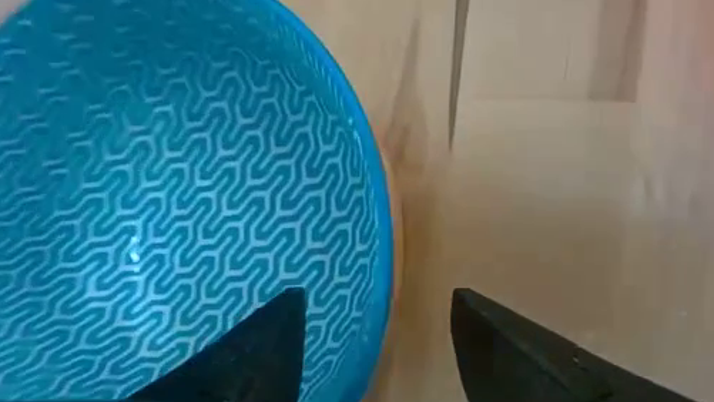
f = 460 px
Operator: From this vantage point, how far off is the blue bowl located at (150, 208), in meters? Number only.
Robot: 0.125
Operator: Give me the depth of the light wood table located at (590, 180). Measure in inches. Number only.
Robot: 4.8
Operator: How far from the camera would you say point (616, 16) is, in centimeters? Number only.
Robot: 12.4
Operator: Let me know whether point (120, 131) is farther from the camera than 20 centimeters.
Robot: nope
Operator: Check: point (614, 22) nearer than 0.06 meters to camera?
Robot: nope
